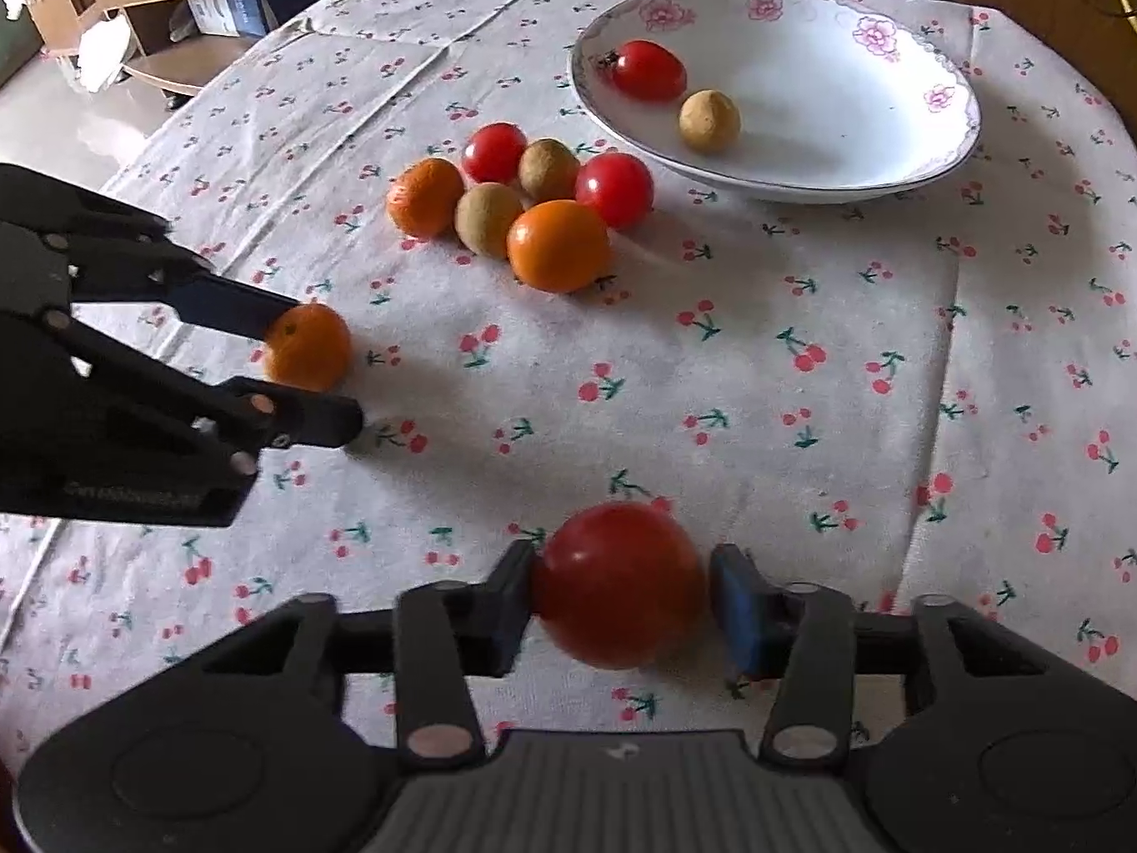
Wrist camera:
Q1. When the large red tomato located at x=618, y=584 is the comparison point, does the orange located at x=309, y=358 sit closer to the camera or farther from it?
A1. farther

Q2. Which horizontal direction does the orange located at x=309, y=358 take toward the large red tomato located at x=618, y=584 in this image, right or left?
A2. right

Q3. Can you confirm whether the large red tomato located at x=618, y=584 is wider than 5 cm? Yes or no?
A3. No.

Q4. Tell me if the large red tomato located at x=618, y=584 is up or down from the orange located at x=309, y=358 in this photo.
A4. down

